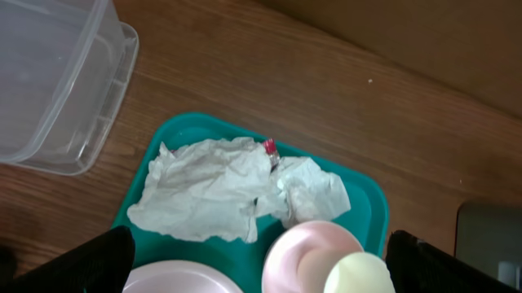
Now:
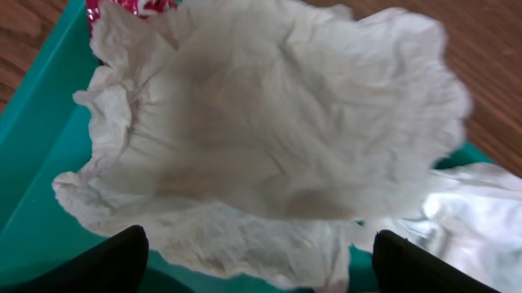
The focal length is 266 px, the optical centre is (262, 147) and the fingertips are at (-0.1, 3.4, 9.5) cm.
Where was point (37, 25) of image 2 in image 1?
[133, 151]
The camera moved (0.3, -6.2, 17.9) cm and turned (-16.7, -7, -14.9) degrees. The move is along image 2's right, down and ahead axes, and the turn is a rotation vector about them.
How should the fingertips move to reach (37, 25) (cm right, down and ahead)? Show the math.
In image 1: (133, 151)
Lens distortion: small
Without the rotation = (133, 151) rotated by (16.7, 7, 14.9) degrees = (178, 44)
Disparity in x = 178 - 37 = 141 px
Pixels from centre = 178 - 262 = -84 px
Depth = (focal length * move right - pixels from centre * move ahead) / disparity = (266 * 0.3 - (-84) * 17.9) / 141 = (79.8 - (-1503.6)) / 141 = 1583.4 / 141 = 11.2 cm
Right of the camera = (x - centre x) * depth / focal length = (37 - 262) * 11.2 / 266 = -9.5 cm
Down from the camera = (y - centre y) * depth / focal length = (25 - 147) * 11.2 / 266 = -5.1 cm
Offset = (right, down, depth) - fingertips = (-9.5, -5.1, 11.2) - (-0.1, 3.4, 9.5) = (-9.4, -8.5, 1.7) cm
Between the fingers? no
